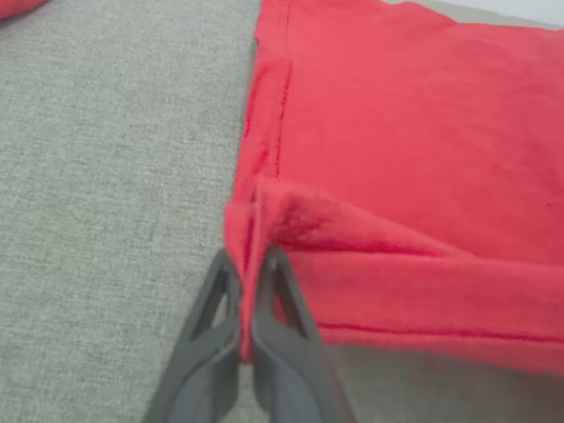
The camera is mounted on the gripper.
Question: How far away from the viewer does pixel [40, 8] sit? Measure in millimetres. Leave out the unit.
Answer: 284

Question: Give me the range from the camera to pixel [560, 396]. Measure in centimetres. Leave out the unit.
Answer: 17.1

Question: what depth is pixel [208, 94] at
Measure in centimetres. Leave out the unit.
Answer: 24.4

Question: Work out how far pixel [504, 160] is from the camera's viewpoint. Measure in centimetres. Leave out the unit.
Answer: 24.6

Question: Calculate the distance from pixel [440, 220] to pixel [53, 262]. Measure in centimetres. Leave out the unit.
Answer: 14.6

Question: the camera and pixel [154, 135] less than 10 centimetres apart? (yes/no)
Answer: no

